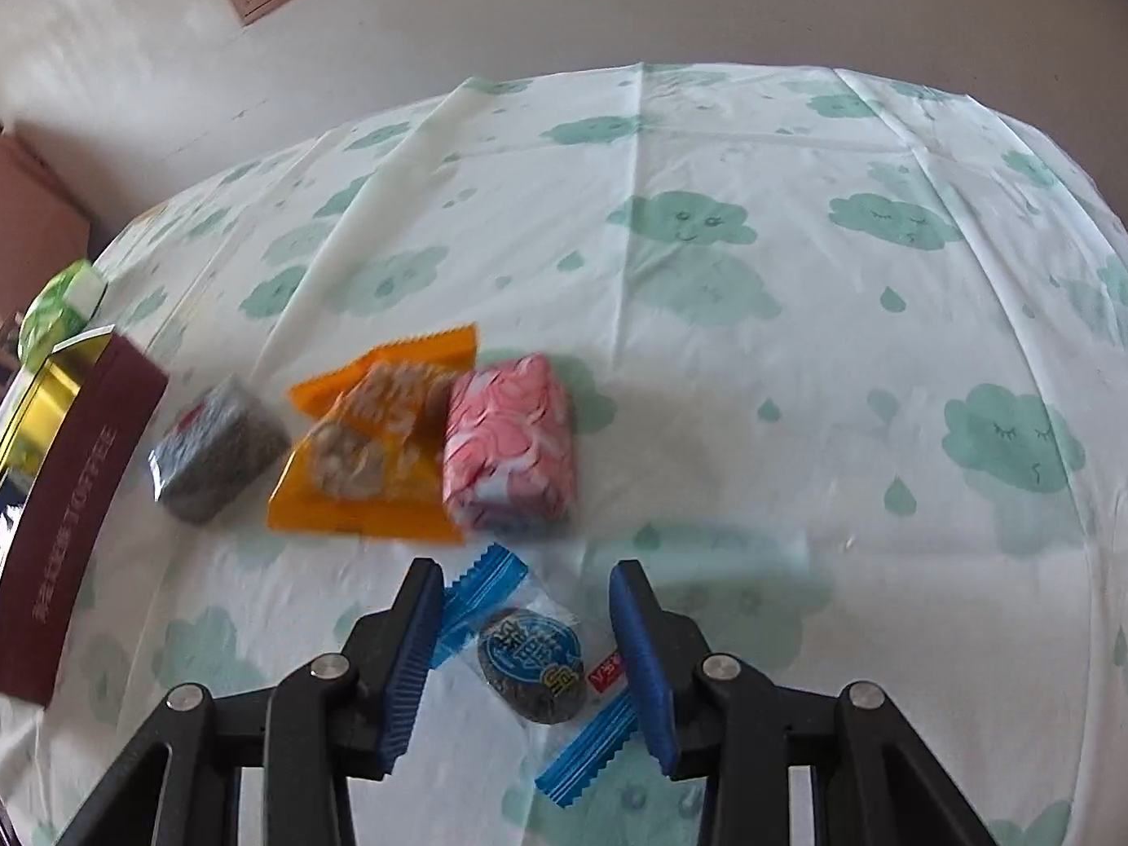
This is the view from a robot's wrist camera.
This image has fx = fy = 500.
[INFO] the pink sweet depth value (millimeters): 130
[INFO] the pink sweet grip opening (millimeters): 35
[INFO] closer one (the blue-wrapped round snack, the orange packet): blue-wrapped round snack
